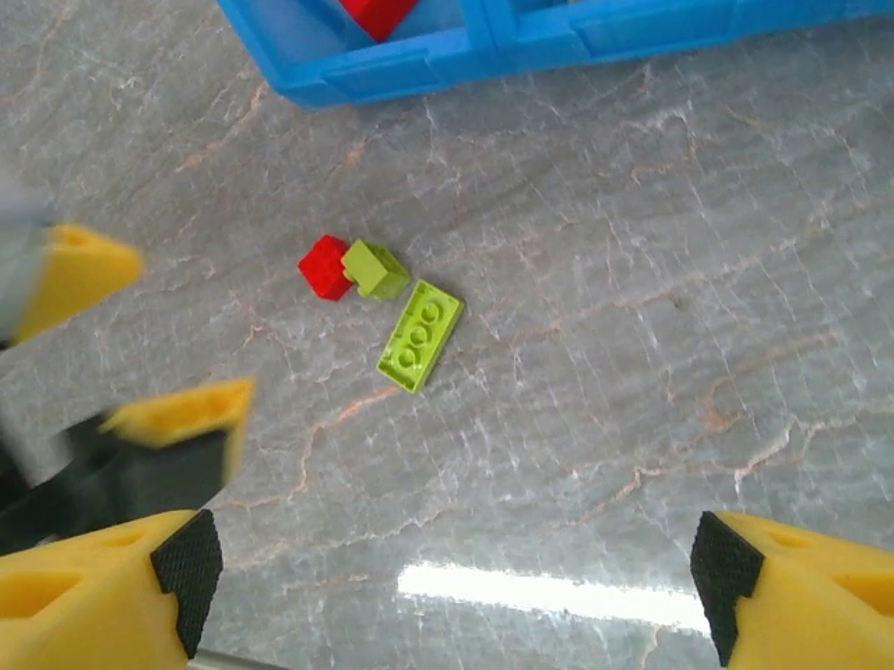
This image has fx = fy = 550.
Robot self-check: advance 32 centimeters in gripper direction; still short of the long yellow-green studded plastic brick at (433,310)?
Nope
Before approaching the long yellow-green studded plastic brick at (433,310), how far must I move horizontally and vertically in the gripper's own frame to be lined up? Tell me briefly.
Go 1.2 centimeters to the left and 6.5 centimeters down.
